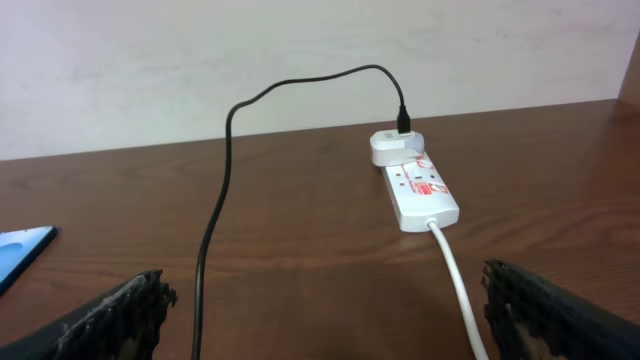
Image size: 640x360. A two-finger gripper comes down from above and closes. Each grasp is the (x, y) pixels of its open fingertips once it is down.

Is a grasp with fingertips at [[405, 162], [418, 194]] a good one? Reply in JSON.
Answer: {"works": false, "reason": "too_narrow"}

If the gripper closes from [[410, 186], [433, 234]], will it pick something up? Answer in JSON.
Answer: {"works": false, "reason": "too_narrow"}

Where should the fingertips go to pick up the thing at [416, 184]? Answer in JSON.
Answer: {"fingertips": [[380, 180], [441, 174]]}

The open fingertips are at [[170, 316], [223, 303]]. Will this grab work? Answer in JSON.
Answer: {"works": false, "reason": "off_balance"}

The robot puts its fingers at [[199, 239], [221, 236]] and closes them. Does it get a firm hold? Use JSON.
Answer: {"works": true}

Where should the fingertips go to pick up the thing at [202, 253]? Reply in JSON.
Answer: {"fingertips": [[197, 242], [222, 238]]}

